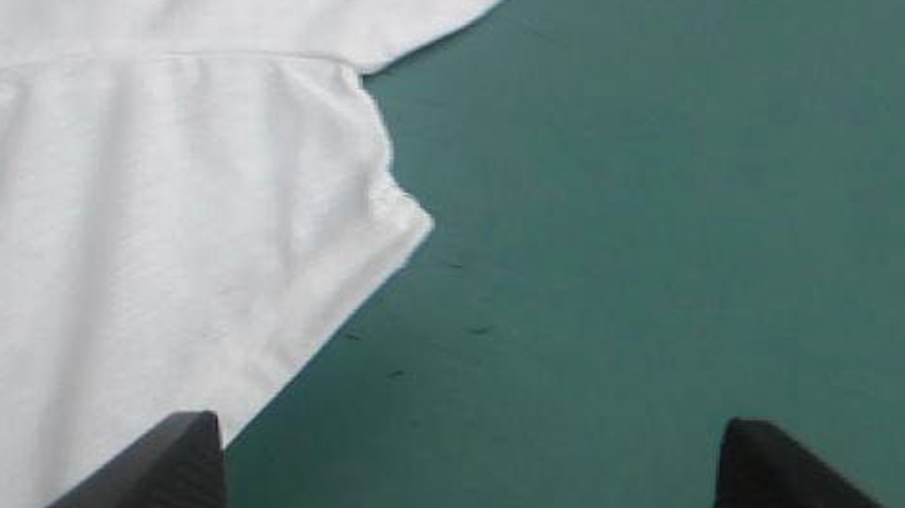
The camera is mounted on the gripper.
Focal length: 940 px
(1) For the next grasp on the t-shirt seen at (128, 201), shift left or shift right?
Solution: Left
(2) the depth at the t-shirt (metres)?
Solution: Around 0.293 metres
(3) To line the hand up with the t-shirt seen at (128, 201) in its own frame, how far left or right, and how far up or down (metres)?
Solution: Left by 0.104 metres, down by 0.021 metres
